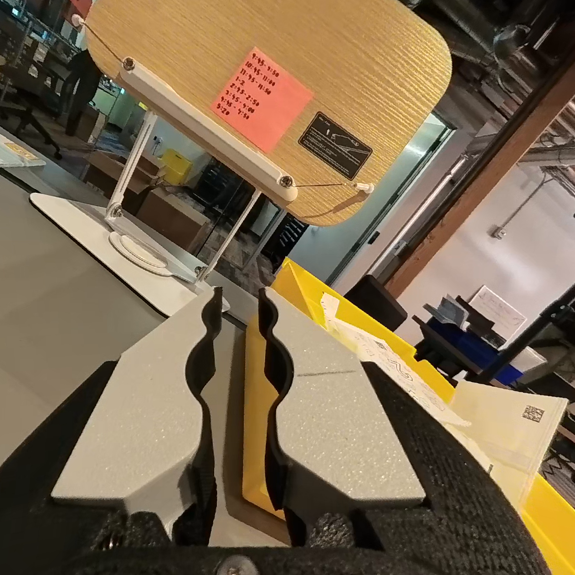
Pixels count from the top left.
### How far is pixel (443, 284) from me, looking through this camera? Roughly is fine.
512 cm

### Is it pixel (70, 169) or pixel (382, 419) that's farther from the camera?
pixel (70, 169)

### Could you work out the distance between pixel (300, 398) and pixel (554, 151)? Roughly is fine.
431 cm

### Give me the range from the camera to pixel (554, 151). Roughly is fine.
359 cm

### Give me the depth of pixel (418, 94). Roughly is fine.
42 cm

### I'd like to know how much farther pixel (247, 158) is than pixel (300, 398) from where the camera is. Roughly is fine.
29 cm

### What's the 3D distance pixel (247, 158) to pixel (382, 419)? Roughly is fine.
34 cm

